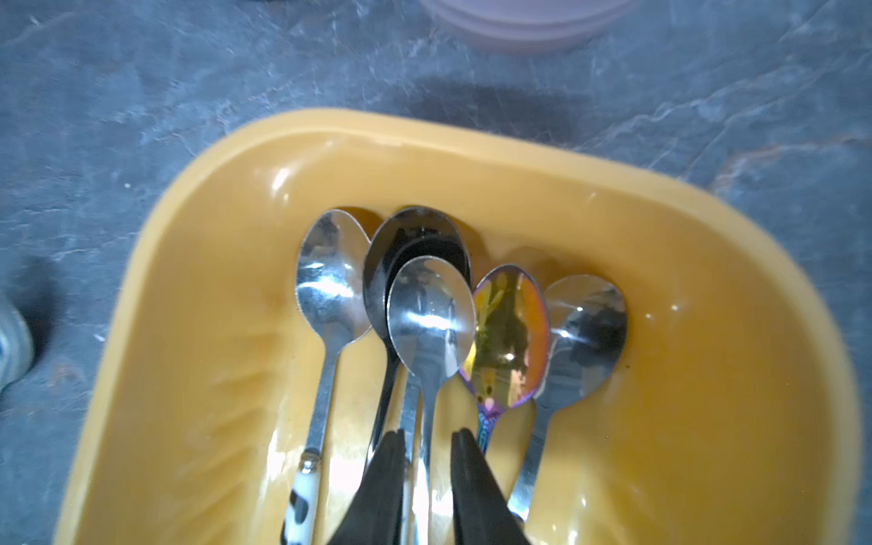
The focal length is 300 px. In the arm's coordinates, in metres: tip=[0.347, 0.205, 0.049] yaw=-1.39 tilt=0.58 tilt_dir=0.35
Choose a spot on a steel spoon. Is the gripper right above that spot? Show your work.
Steel spoon: pixel (586, 303)
Going straight down, the gripper lands at: (436, 416)
Offset right in the image ≈ 0.054 m
Offset up in the image ≈ 0.042 m
Image right, in the arm's axes = (cos(yaw), sin(yaw)) = (cos(-1.39), sin(-1.39)) = (0.180, -0.984)
Image up, in the arm's axes = (-sin(yaw), cos(yaw)) = (0.984, 0.180)
Move = offset right · image right + offset up · image up = 0.054 · (0.180, -0.984) + 0.042 · (0.984, 0.180) = (0.051, -0.046) m
New position = tip + move = (0.347, 0.205) + (0.051, -0.046) = (0.398, 0.159) m
Distance to move = √(0.051² + (-0.046)²) = 0.069 m
Lined up (within 0.02 m)? 0.069 ≥ 0.02, so no
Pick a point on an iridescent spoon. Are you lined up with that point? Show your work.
Iridescent spoon: pixel (504, 366)
Going straight down, the gripper lands at: (436, 416)
Offset right in the image ≈ 0.025 m
Offset up in the image ≈ 0.021 m
Image right, in the arm's axes = (cos(yaw), sin(yaw)) = (cos(-1.39), sin(-1.39)) = (0.180, -0.984)
Image up, in the arm's axes = (-sin(yaw), cos(yaw)) = (0.984, 0.180)
Move = offset right · image right + offset up · image up = 0.025 · (0.180, -0.984) + 0.021 · (0.984, 0.180) = (0.025, -0.021) m
New position = tip + move = (0.347, 0.205) + (0.025, -0.021) = (0.372, 0.184) m
Distance to move = √(0.025² + (-0.021)²) = 0.033 m
Lined up (within 0.02 m)? 0.033 ≥ 0.02, so no
